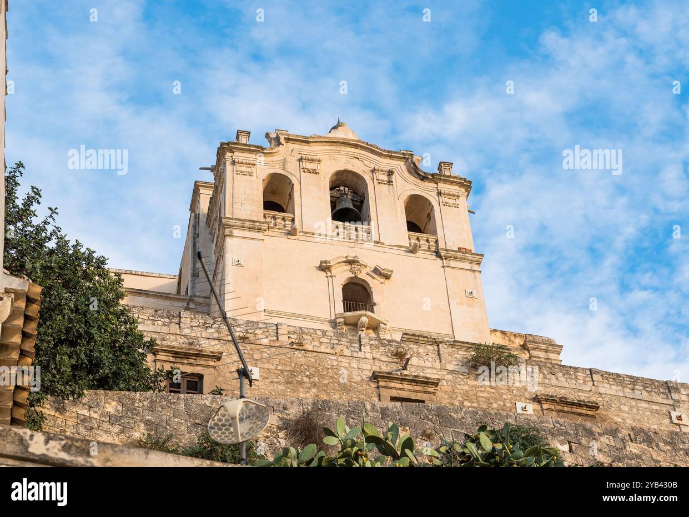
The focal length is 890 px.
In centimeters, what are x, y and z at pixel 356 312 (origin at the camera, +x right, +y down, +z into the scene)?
(32, 141, 2327)

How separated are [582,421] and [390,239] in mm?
8700

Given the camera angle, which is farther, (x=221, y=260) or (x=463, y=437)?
(x=221, y=260)

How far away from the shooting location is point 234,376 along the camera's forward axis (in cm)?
1819

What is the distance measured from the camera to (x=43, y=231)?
17.3 meters

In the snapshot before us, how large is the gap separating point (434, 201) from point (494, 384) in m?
9.53

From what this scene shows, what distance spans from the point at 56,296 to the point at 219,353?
3769mm

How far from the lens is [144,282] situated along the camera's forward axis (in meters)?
32.8

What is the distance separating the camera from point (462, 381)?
1964cm

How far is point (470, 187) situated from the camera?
29.1m

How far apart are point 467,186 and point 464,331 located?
6275 millimetres

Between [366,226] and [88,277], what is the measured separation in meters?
11.1

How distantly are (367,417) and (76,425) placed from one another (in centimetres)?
480

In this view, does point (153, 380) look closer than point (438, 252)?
Yes

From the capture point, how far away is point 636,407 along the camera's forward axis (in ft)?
69.0

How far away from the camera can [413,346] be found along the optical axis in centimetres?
2005

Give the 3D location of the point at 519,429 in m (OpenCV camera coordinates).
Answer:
(2.86, 2.79, 14.54)

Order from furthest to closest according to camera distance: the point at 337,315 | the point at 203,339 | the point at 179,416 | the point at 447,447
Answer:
the point at 337,315, the point at 203,339, the point at 179,416, the point at 447,447

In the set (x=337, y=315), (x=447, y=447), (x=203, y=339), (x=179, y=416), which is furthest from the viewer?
(x=337, y=315)

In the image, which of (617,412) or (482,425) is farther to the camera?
(617,412)

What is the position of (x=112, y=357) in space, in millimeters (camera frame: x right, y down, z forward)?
(-4134, 1770, 15850)

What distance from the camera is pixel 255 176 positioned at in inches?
1037

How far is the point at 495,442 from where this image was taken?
1165 cm
